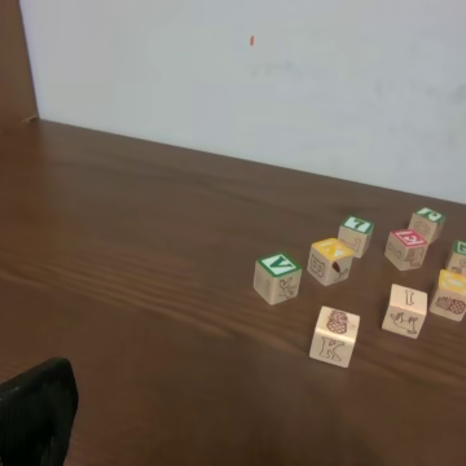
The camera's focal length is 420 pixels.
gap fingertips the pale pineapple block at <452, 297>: 31 centimeters
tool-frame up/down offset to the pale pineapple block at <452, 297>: 14 centimeters down
